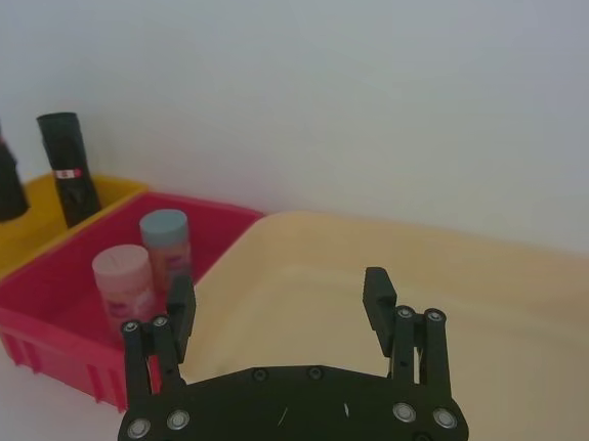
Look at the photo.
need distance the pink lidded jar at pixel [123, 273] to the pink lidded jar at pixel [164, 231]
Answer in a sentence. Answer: The actual distance between the pink lidded jar at pixel [123, 273] and the pink lidded jar at pixel [164, 231] is close to 7.1 centimeters.
